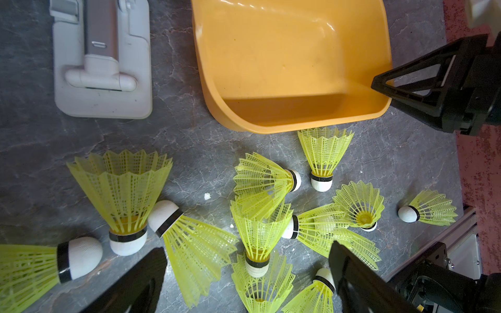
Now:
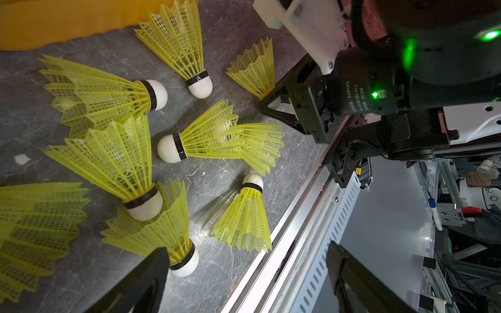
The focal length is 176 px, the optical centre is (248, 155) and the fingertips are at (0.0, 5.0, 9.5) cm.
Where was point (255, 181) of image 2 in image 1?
[329, 278]
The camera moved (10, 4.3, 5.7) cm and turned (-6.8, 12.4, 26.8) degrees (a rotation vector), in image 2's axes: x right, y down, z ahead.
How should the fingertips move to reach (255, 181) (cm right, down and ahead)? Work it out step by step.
Same point in image 1: (329, 278)
Lens distortion: small
Corrected for the turn = (329, 278) rotated by (6.8, -12.4, -26.8) degrees = (319, 207)
Parallax in x = 319 - 255 = 64 px
Pixels from centre = 319 - 248 = 71 px
Depth = (focal length · move right - pixels from centre · move ahead) / parallax = (176 · 10 - 71 · 5.7) / 64 = (1760 - 404.7) / 64 = 1355.3 / 64 = 21.2 cm
Right of the camera = (x - centre x) · depth / focal length = (255 - 248) · 21.2 / 176 = 0.8 cm
Down from the camera = (y - centre y) · depth / focal length = (181 - 155) · 21.2 / 176 = 3.1 cm
Offset = (right, down, depth) - fingertips = (0.8, 3.1, 21.2) - (0.0, 5.0, 9.5) = (0.8, -1.9, 11.7) cm
Would the fingertips close on that exact spot? no
